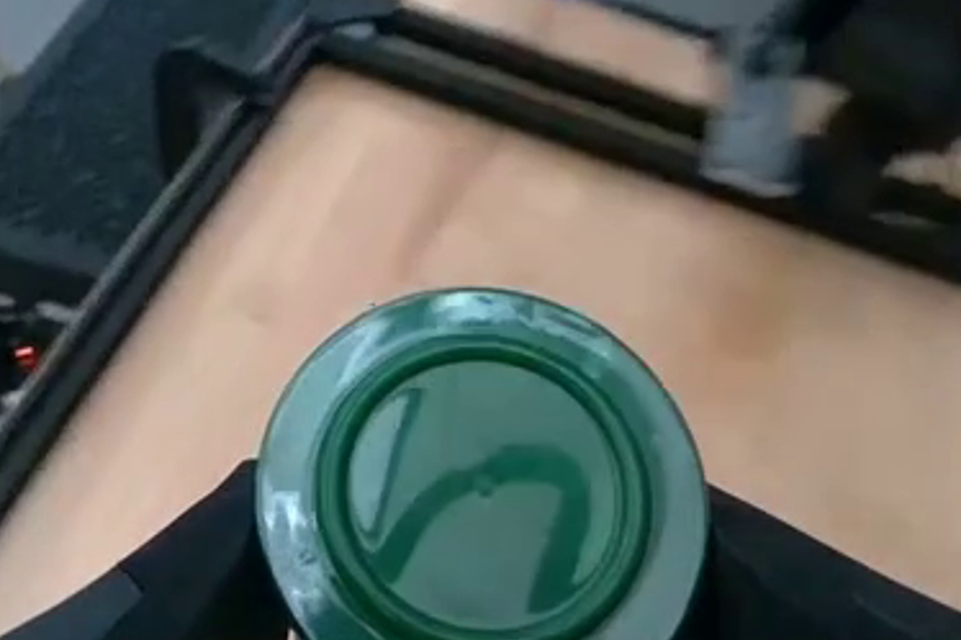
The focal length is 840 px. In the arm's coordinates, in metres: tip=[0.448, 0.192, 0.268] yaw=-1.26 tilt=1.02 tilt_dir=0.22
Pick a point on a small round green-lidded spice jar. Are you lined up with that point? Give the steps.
Small round green-lidded spice jar: at (481, 505)
Spot straight below the gripper: (459, 511)
Gap right in the picture: about -0.003 m
Gap up in the picture: about -0.014 m
Picture right, in the arm's axes = (cos(yaw), sin(yaw)) = (cos(-1.26), sin(-1.26)) = (0.306, -0.952)
Picture up, in the arm's axes = (-sin(yaw), cos(yaw)) = (0.952, 0.306)
Move = gap right * picture right + gap up * picture up = -0.003 * (0.306, -0.952) + (-0.014) * (0.952, 0.306) = (-0.014, -0.001) m
New position = tip + move = (0.448, 0.192) + (-0.014, -0.001) = (0.434, 0.191) m
Length of the move = sqrt((-0.014)^2 + (-0.001)^2) = 0.014 m
Lined up (within 0.02 m)? 0.014 < 0.02, so yes
